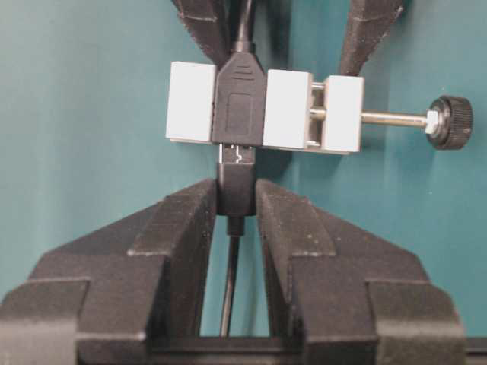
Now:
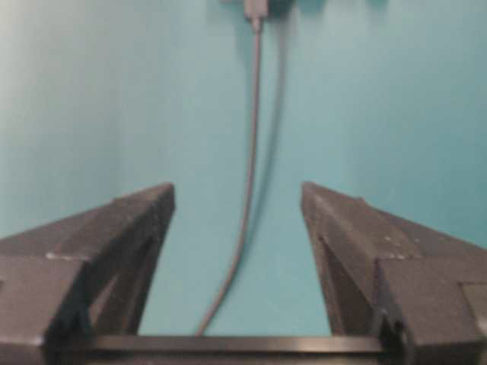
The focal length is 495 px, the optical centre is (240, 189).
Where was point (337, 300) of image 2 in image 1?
on the gripper
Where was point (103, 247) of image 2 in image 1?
on the gripper
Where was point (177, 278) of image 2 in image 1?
out of view
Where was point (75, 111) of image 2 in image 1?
out of view
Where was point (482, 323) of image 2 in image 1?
on the gripper
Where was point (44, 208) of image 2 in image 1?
out of view
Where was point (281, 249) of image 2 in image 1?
out of view
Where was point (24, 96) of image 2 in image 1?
out of view
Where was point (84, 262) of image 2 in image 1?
on the gripper
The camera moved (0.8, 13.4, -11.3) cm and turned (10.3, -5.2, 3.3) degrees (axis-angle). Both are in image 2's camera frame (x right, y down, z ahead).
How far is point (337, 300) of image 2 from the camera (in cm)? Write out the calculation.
Same point in image 1: it moves with the camera, so can't triangulate
Depth ≈ 12.3 cm
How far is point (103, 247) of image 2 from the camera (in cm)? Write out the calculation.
Same point in image 1: it moves with the camera, so can't triangulate
Depth ≈ 8.8 cm
